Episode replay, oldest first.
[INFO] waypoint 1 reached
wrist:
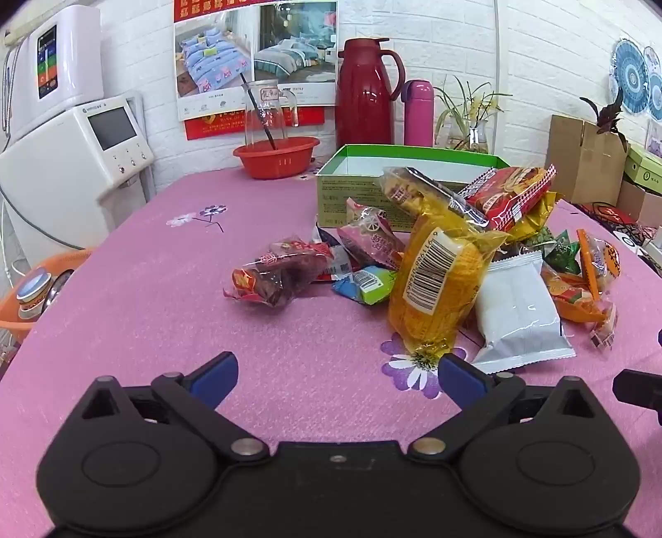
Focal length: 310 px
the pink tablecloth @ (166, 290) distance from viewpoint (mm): 285
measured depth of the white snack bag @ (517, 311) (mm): 189
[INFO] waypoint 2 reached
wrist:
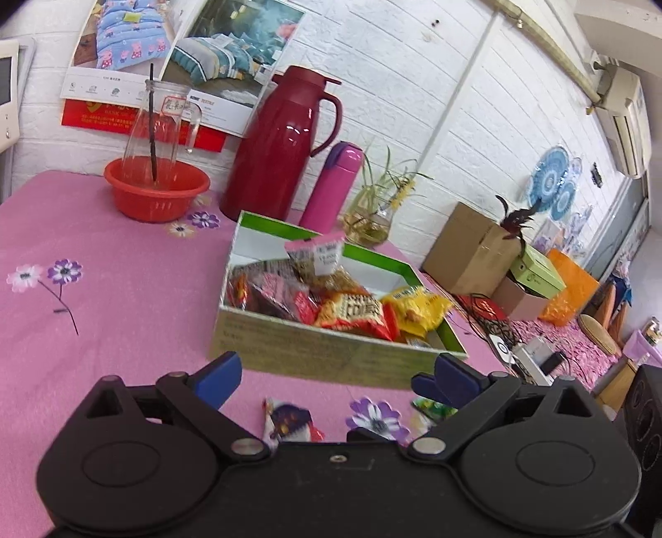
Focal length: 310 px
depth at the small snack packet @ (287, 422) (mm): 205
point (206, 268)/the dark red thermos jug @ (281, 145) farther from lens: dark red thermos jug @ (281, 145)
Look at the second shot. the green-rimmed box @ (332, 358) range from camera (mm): 283
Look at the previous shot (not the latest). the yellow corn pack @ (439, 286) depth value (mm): 176
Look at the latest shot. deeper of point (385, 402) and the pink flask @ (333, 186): pink flask @ (333, 186)
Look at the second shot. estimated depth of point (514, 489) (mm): 41
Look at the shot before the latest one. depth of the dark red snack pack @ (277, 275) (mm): 237
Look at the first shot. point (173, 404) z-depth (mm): 70
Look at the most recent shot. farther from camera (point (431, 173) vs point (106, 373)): point (431, 173)
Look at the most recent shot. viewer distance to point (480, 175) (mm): 838
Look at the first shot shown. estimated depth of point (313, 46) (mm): 551
